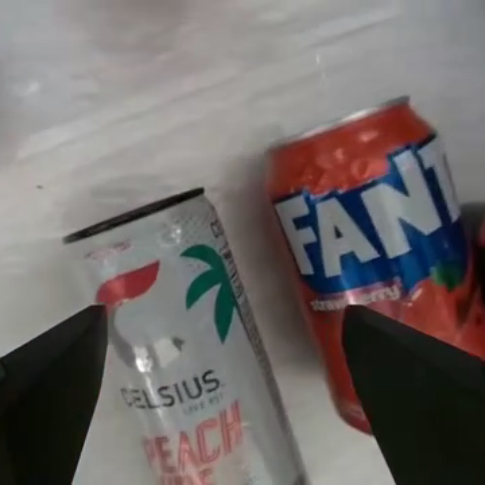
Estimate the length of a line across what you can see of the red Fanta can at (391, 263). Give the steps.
True size ≈ 5.9 cm
Opposite edges: (299, 291), (466, 241)
Size in pixels = sqrt((466 - 299)^2 + (291 - 241)^2) = 174 px
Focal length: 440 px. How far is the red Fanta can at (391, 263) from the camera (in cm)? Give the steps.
Distance from the camera = focal length * true size / size in pixels = 440 * 5.9 / 174 = 14.9 cm
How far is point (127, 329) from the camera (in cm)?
13.9
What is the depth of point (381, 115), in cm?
14.0
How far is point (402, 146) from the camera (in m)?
0.137
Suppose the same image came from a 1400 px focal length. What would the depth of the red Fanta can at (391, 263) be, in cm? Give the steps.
Distance from the camera = focal length * true size / size in pixels = 1400 * 5.9 / 174 = 47.5 cm
